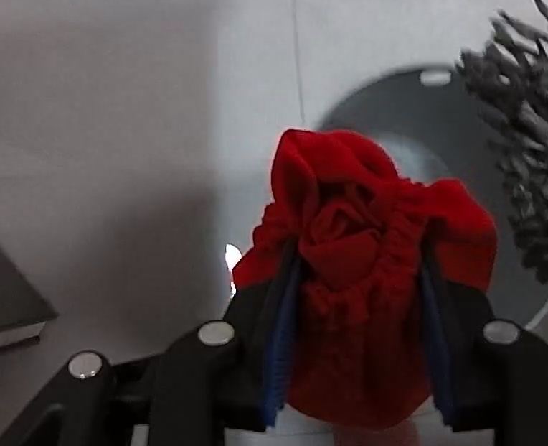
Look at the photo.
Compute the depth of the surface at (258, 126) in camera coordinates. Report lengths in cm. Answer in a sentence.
From the lens, the surface at (258, 126) is about 55.4 cm away.

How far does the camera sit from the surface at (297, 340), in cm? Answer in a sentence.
From where the picture was taken, the surface at (297, 340) is about 10.6 cm away.

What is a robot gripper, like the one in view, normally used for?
Grasping and moving objects

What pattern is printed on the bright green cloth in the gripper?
The cloth is red, not green

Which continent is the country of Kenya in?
Kenya is in Africa.

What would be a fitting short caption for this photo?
Gripper holding bunched fabric

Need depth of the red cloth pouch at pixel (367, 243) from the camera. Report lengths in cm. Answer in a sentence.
From the viewpoint of this photo, the red cloth pouch at pixel (367, 243) is 10.5 cm away.

